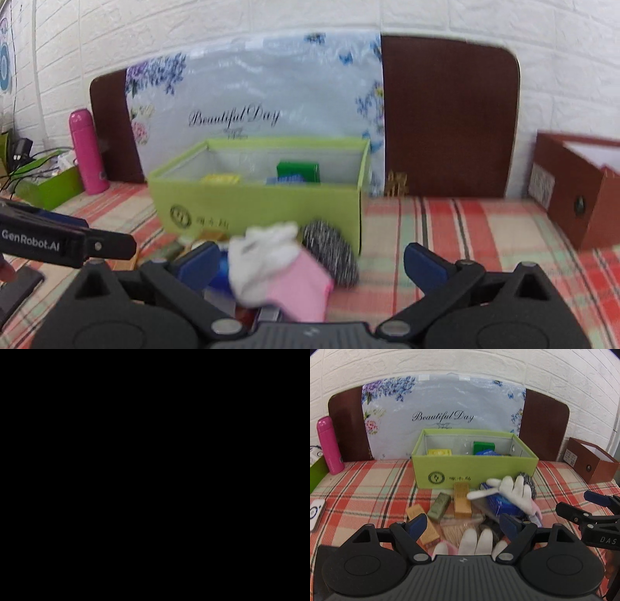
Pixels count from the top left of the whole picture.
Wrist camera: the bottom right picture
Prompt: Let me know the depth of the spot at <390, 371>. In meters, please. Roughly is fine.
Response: 0.28 m

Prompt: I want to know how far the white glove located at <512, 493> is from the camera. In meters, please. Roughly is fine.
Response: 0.24 m

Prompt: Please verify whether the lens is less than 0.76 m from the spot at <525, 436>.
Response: yes

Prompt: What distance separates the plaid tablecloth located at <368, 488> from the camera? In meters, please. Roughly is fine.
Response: 0.30 m

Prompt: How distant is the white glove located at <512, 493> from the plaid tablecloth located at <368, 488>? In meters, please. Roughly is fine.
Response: 0.32 m

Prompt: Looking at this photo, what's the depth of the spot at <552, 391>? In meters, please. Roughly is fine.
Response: 0.35 m

